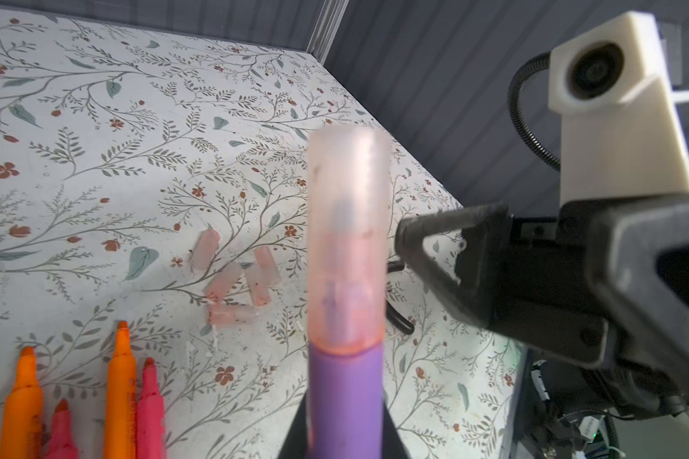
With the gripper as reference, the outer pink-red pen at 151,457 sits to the left.
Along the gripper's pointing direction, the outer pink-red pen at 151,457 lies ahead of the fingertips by 33 mm.
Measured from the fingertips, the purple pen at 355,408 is 53 mm away.
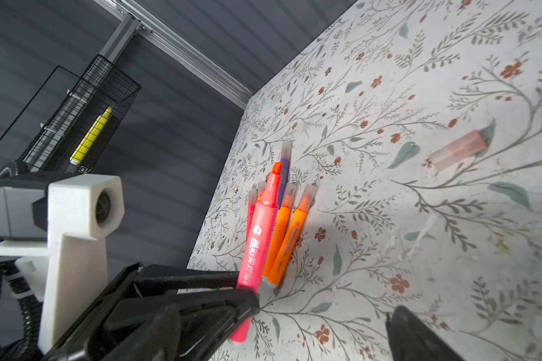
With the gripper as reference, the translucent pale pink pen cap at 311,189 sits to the right.
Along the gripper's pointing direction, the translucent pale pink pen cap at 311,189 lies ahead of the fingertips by 226 mm.
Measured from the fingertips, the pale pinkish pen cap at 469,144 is 178 mm away.
